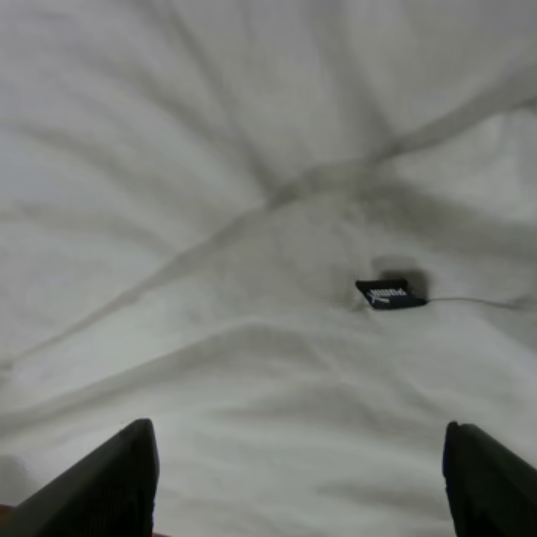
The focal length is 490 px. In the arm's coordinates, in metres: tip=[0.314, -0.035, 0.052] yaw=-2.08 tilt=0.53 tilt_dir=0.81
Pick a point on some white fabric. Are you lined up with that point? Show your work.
White fabric: at (139, 170)
Going straight down, the gripper lands at: (415, 328)
Gap right in the picture ~ -0.116 m
Gap up in the picture ~ 0.040 m
Picture right, in the arm's axes = (cos(yaw), sin(yaw)) = (cos(-2.08), sin(-2.08)) = (-0.487, -0.873)
Picture up, in the arm's axes = (-sin(yaw), cos(yaw)) = (0.873, -0.487)
Move = gap right * picture right + gap up * picture up = -0.116 * (-0.487, -0.873) + 0.040 * (0.873, -0.487) = (0.091, 0.082) m
Goal = tip + move = (0.314, -0.035) + (0.091, 0.082) = (0.405, 0.047) m
Length of the move = sqrt(0.091**2 + 0.082**2) = 0.122 m
Lined up (within 0.02 m)? 0.122 >= 0.02, so no
